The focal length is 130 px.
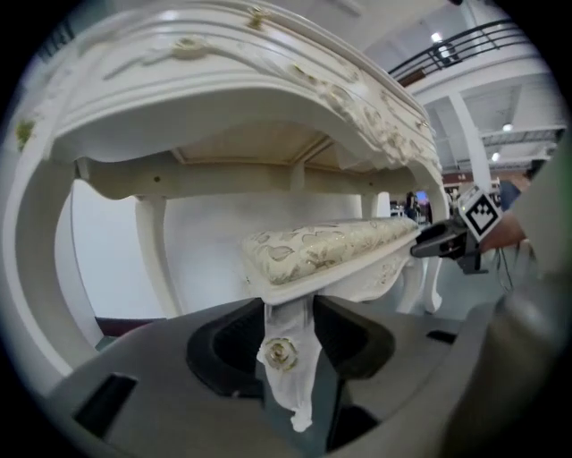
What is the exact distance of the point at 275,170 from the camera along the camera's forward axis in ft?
1.38

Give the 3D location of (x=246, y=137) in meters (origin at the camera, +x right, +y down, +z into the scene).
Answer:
(-0.085, -0.192, 0.241)

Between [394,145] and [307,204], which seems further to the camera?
[307,204]

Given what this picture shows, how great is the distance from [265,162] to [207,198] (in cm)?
23.2

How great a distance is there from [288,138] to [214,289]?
0.55 m

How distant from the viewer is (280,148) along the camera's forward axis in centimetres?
30.5

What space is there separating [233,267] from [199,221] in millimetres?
209

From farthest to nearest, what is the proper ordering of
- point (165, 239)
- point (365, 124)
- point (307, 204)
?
point (307, 204), point (165, 239), point (365, 124)

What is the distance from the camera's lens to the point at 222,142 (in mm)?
246

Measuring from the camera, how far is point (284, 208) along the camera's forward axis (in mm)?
537

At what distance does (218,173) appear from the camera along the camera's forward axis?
352 mm

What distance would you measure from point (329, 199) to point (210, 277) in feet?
2.01

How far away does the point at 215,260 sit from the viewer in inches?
17.67

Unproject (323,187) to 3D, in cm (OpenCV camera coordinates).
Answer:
(14.4, -16.6, 50.5)

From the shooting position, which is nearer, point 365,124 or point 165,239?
point 365,124

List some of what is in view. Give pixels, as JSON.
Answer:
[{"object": "carved leg", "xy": [284, 358]}]

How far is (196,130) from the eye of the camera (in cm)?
7.5

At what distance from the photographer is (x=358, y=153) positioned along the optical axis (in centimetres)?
14.7
